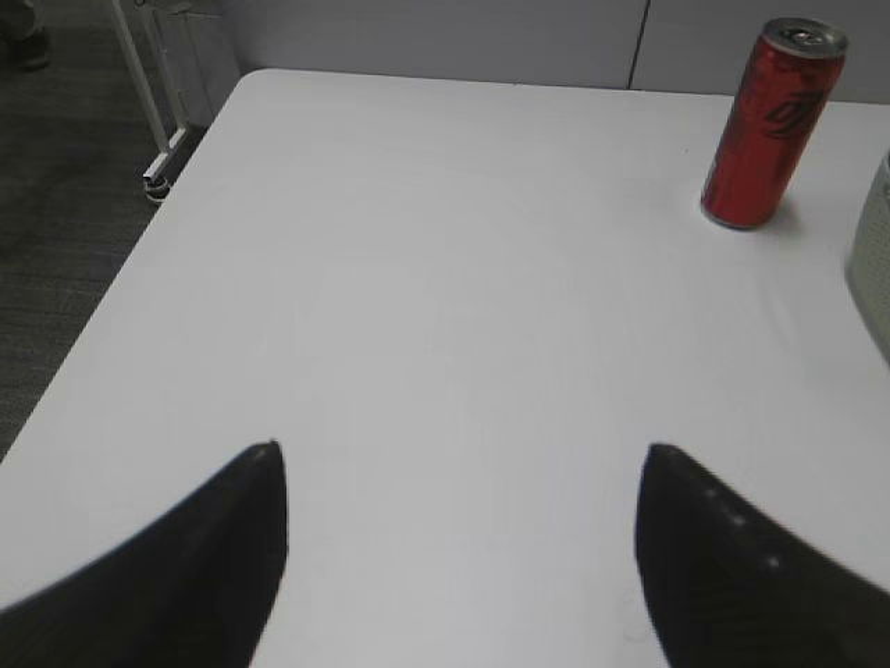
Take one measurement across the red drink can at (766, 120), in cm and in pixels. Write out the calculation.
Actual size: about 5.5 cm
Edges: (732, 104), (806, 140)
Apparent size = sqrt((806 - 732)^2 + (140 - 104)^2) = 82 px
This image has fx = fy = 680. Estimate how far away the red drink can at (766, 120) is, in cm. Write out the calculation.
Depth = focal length * actual size / apparent size = 680 * 5.5 / 82 = 45.6 cm
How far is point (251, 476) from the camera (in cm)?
10.3
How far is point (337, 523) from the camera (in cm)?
37.0
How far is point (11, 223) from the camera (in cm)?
159.3
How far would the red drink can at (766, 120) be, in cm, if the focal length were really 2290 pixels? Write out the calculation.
Depth = focal length * actual size / apparent size = 2290 * 5.5 / 82 = 153.6 cm
